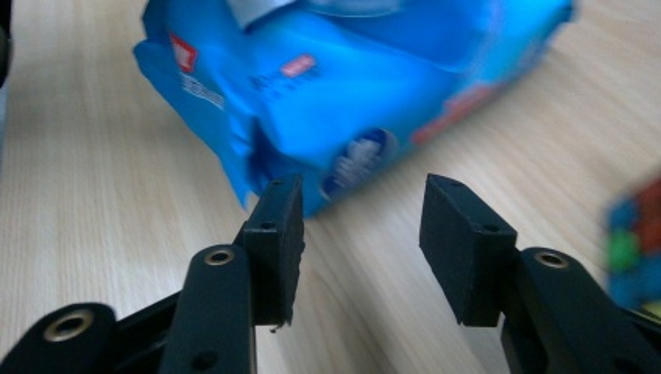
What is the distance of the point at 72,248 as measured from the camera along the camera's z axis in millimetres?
151

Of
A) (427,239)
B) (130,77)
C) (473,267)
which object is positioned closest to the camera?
(473,267)

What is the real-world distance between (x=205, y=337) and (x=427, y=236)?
67 mm

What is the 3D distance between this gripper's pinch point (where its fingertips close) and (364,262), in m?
0.043

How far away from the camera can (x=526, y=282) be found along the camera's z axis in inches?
2.52

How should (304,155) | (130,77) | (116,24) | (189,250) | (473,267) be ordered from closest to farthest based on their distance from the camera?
(473,267) → (304,155) → (189,250) → (130,77) → (116,24)

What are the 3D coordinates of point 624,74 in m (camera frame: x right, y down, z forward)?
(0.186, -0.071, 0.213)

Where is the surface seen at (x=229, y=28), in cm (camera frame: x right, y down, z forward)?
(-3.9, -6.1, 13.1)

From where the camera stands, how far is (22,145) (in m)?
0.185

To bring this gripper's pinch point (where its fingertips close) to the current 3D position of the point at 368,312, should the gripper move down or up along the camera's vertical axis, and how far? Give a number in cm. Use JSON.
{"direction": "down", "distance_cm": 4.4}

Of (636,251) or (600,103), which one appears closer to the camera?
(636,251)

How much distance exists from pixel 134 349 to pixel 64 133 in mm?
182

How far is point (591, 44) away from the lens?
23.1 centimetres

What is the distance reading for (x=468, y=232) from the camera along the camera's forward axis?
7.4 centimetres

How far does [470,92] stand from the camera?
0.509 feet

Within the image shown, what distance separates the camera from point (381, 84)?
13.4 cm

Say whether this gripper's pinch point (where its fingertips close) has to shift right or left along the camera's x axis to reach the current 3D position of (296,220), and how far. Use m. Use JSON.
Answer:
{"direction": "left", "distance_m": 0.018}

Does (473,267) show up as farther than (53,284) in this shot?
No

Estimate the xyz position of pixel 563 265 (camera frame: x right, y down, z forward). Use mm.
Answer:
(46, 15, 66)

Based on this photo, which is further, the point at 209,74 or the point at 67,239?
the point at 67,239

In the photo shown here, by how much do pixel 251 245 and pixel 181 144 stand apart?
0.440ft

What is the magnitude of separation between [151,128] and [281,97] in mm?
104

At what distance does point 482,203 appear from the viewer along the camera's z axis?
0.082m

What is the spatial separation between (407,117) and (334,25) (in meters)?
0.048

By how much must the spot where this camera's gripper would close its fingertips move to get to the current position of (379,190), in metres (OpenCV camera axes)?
(0.016, -0.004, 0.054)

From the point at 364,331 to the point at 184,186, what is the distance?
0.110 m

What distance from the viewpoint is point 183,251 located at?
150 millimetres
